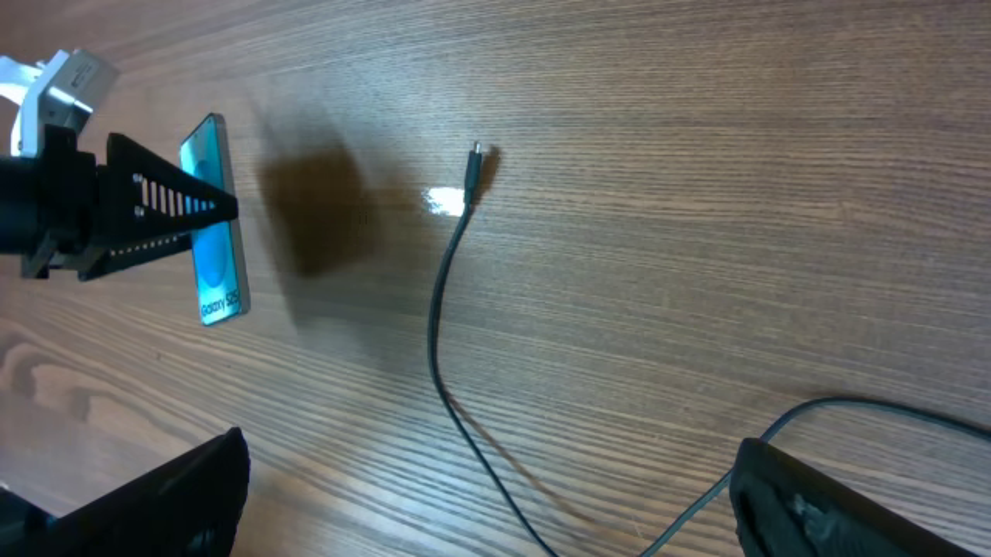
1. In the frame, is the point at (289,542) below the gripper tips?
Yes.
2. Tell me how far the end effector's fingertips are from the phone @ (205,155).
34.2 centimeters.
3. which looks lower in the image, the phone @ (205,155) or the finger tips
The finger tips.
